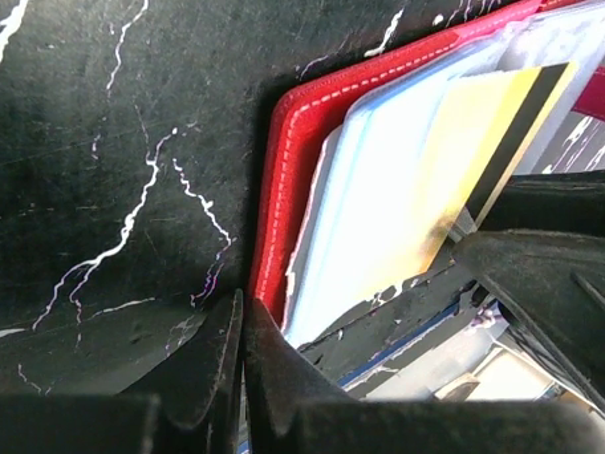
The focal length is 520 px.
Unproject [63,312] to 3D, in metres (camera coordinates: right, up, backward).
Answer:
(-0.048, -0.017, -0.101)

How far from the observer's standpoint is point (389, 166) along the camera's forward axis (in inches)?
5.33

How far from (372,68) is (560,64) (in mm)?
94

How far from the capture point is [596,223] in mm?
196

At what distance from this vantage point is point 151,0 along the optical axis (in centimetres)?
7.3

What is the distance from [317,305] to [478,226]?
8.2 cm

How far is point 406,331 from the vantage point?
0.34m

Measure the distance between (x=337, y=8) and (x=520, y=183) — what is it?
122 mm

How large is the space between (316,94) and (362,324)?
0.18 meters

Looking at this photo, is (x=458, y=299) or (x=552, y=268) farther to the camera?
(x=458, y=299)

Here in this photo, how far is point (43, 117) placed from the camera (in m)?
0.07

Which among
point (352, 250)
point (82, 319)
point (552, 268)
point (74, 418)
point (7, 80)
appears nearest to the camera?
point (74, 418)

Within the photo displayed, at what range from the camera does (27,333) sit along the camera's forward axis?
97 mm

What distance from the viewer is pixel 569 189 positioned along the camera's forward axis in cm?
19.1

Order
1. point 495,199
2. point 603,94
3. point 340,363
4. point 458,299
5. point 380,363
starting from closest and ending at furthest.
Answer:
1. point 495,199
2. point 603,94
3. point 340,363
4. point 380,363
5. point 458,299

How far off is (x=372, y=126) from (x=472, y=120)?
51 mm

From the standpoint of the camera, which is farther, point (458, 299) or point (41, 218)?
point (458, 299)

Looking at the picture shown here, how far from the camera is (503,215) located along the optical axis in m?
0.20

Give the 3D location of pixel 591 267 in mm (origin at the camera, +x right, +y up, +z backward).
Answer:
(89, -13, -170)

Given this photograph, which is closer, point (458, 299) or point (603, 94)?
point (603, 94)

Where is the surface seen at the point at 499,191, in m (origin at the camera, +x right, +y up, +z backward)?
(0.072, 0.013, -0.200)

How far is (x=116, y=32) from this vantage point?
0.07 metres

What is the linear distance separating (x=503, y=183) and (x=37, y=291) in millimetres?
165
